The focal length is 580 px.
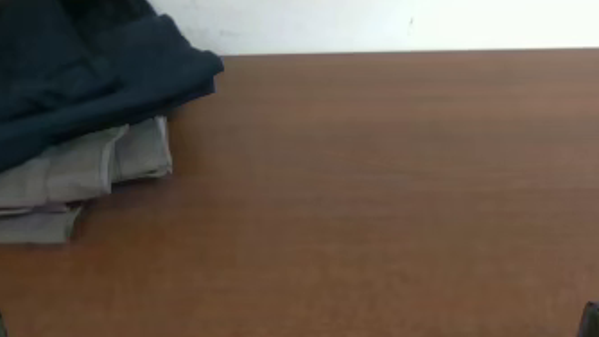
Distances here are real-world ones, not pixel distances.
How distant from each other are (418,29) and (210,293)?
393 millimetres

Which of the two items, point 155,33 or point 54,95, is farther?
point 155,33

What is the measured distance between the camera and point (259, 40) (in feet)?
2.012

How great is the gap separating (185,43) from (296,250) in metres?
0.229

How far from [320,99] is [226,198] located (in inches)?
6.50

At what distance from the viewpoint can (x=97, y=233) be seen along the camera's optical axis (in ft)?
1.248

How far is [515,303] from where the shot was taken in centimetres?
32.8

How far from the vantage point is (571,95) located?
531mm

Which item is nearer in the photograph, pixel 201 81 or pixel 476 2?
pixel 201 81

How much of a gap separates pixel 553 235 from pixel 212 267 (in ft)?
0.708

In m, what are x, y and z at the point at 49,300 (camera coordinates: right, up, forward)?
(-0.142, -0.074, 0.333)

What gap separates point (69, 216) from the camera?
0.379 meters

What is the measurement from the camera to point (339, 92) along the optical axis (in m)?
0.544

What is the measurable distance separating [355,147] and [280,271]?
0.147 metres

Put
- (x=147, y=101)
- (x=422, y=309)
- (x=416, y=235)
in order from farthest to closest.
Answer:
(x=147, y=101) > (x=416, y=235) > (x=422, y=309)

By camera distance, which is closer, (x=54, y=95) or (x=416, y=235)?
(x=416, y=235)

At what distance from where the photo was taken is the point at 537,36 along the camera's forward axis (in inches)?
24.31

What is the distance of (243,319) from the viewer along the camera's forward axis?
0.319 meters

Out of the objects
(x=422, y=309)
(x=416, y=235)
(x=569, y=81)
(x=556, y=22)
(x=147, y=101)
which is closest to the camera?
(x=422, y=309)

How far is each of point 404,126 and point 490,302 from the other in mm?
196

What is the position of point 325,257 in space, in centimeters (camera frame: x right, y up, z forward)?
(1.6, -5.4, 36.1)

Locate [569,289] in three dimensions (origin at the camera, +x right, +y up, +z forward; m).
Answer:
(0.154, -0.069, 0.337)

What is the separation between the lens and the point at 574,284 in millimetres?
340
